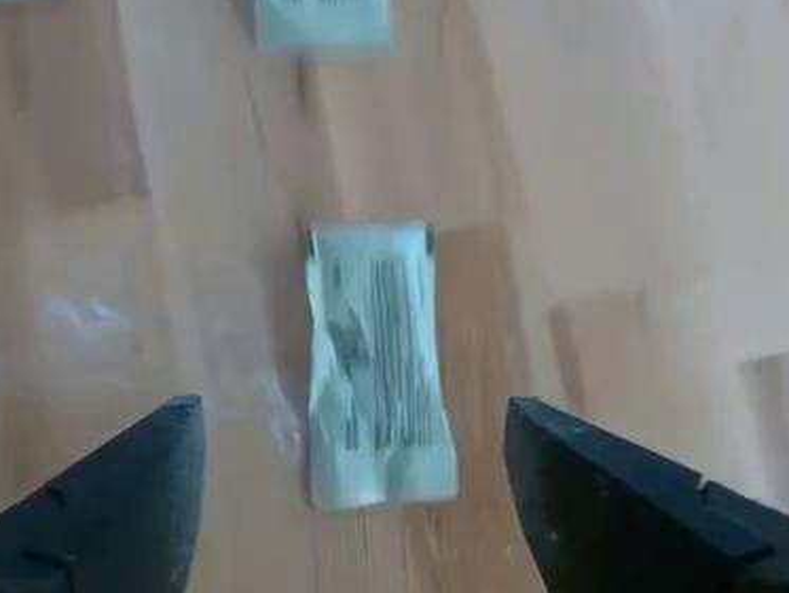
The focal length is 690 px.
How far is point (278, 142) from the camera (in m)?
0.161
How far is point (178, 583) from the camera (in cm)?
9.2
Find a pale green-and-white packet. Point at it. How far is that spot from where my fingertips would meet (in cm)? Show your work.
Where the fingertips would meet: pixel (363, 422), depth ≈ 10.9 cm
Pale green-and-white packet: pixel (383, 454), depth ≈ 15.3 cm
Ahead = object depth - fingertip depth = 15.3 - 10.9 = 4.4 cm
Right of the fingertips ≈ 0.9 cm
Down from the fingertips ≈ 1.5 cm
Total distance = √(ahead² + right² + down²) = √(4.4² + 0.9² + 1.5²) = 4.7 cm
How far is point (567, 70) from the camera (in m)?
0.172
